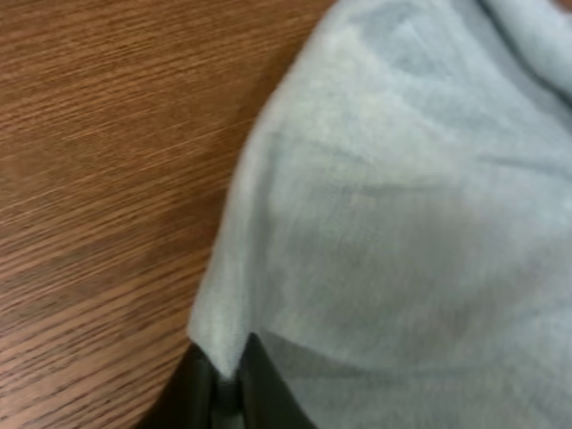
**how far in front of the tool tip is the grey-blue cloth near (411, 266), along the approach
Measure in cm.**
2.5 cm

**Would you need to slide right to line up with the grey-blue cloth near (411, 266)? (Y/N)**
Y

